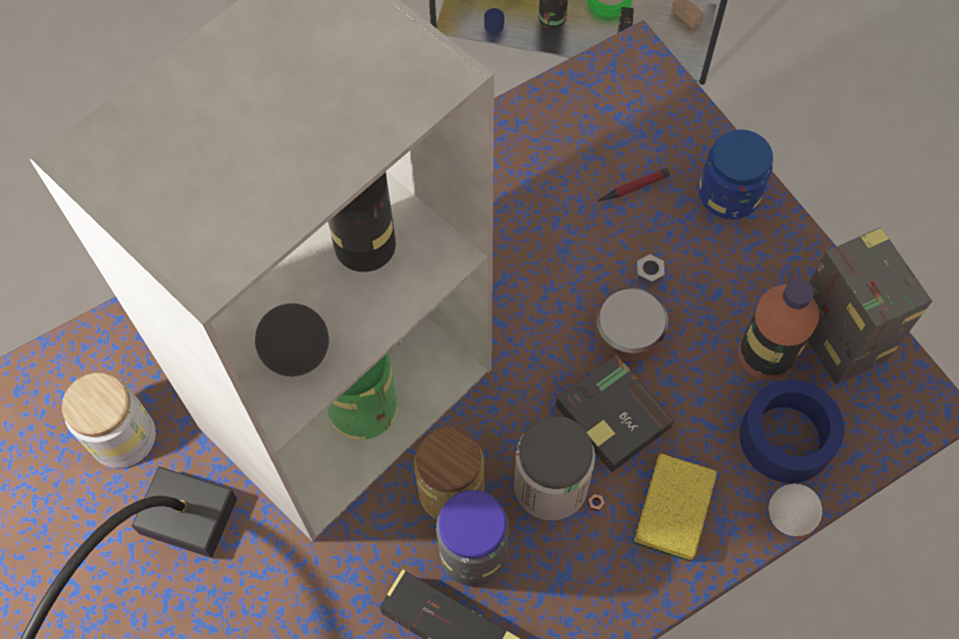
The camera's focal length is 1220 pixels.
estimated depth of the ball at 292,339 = 1.07 m
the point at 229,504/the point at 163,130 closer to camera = The point at 163,130
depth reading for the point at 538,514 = 1.35 m
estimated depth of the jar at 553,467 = 1.26 m
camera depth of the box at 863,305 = 1.29 m
